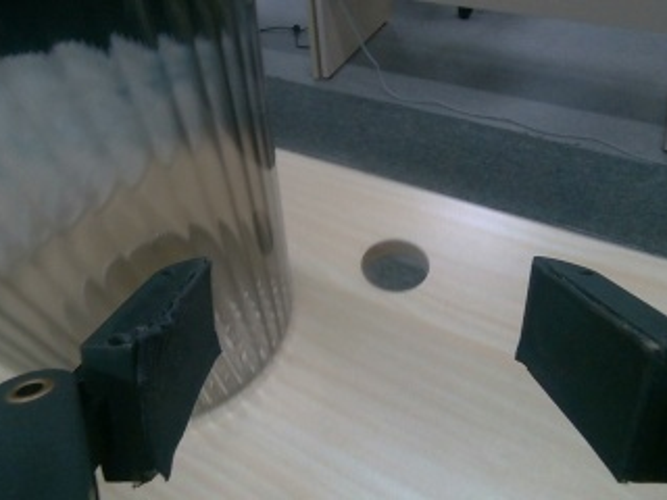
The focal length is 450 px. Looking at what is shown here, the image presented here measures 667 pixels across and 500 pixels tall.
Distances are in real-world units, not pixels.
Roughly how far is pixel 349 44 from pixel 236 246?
176.4 centimetres

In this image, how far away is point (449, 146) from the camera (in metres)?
1.427

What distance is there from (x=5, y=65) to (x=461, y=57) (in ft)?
6.296

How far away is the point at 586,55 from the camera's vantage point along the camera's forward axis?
1.754 m

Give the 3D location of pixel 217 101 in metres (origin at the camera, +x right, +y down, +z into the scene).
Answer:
(-0.040, -0.051, 0.154)

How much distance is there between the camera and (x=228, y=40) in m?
0.148

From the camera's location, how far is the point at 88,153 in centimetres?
13.2

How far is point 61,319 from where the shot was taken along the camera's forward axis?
0.168m

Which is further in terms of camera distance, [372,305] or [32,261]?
[372,305]

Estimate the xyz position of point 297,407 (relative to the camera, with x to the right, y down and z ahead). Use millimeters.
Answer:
(-22, 94, 272)

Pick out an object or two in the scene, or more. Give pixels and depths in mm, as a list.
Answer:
- basket wall (73, 196): 138 mm

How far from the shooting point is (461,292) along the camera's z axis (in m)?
0.317

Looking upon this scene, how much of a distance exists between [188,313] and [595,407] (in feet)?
0.233

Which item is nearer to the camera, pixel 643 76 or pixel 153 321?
pixel 153 321

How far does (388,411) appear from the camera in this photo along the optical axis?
267mm

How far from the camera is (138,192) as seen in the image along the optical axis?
15.0 cm

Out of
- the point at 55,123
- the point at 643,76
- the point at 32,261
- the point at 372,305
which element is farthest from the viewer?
the point at 643,76
